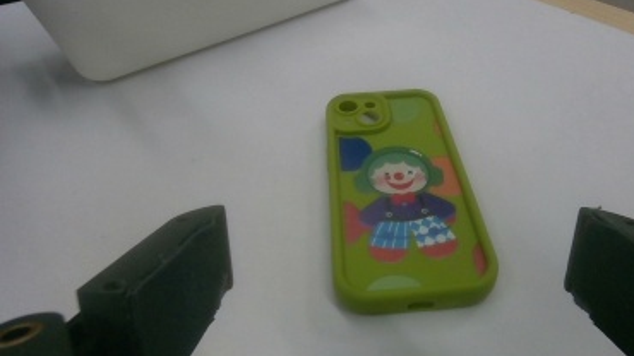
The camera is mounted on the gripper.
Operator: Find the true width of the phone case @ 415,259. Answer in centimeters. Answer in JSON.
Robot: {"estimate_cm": 7.2}
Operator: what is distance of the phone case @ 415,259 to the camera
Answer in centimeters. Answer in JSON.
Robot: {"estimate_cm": 16.9}
